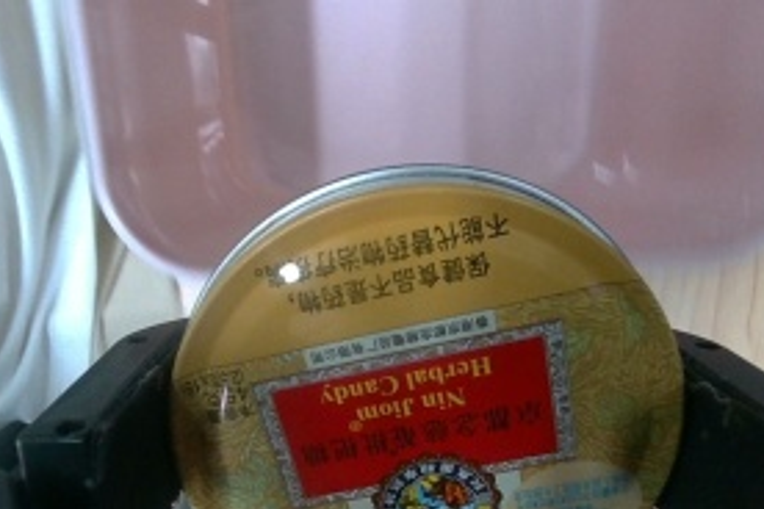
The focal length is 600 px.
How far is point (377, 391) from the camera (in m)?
0.078
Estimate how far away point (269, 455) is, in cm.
8.2
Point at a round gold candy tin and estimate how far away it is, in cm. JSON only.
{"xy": [430, 366], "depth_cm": 7.7}
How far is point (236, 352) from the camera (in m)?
0.078
